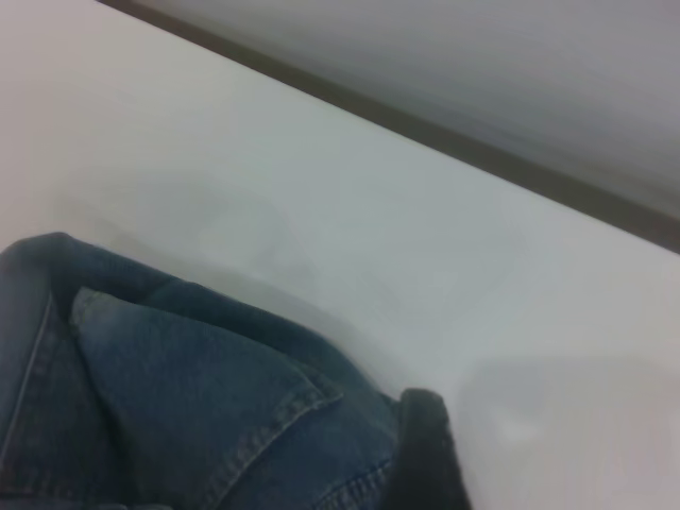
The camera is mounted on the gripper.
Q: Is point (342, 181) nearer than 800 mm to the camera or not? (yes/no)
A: Yes.
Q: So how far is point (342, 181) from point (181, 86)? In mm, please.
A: 143 mm.
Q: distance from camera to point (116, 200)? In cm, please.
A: 45.0 cm.
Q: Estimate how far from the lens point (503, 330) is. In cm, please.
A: 38.5 cm.
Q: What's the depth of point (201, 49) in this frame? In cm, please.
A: 47.8 cm.
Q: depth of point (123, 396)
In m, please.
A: 0.345 m.
